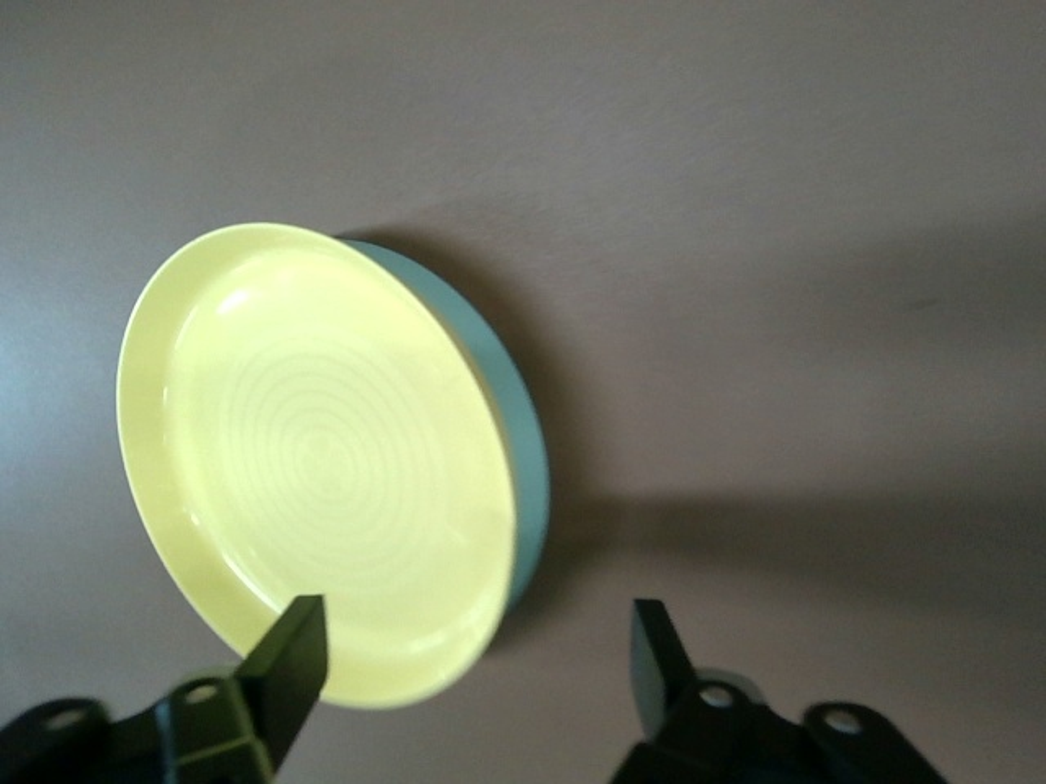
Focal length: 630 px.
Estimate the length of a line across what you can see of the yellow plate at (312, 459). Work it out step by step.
Actual size ≈ 19.0 cm
Edge pixels: (203, 236), (432, 694)
Size in the image = √((432 − 203)² + (694 − 236)²) = 512 px
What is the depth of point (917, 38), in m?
0.162
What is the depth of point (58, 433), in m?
0.366
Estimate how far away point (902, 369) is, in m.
0.180
